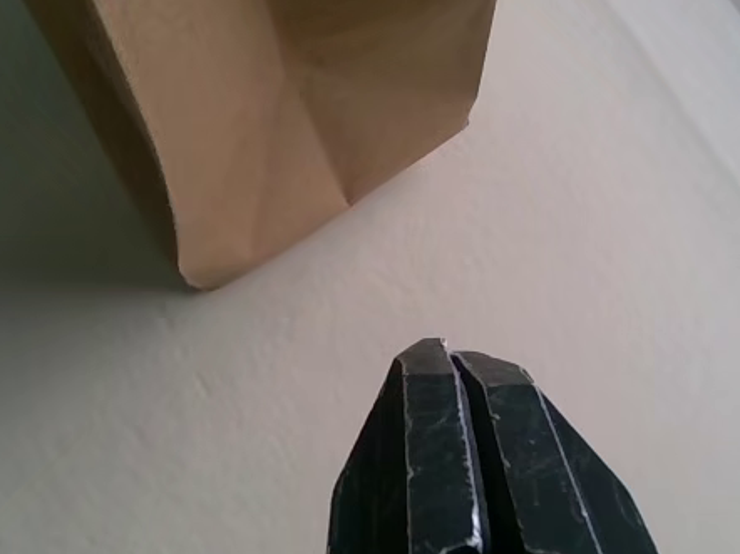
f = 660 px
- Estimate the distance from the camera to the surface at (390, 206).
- About 0.222 m.
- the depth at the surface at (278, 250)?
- That's 0.205 m.
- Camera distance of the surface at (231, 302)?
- Looks like 0.199 m.
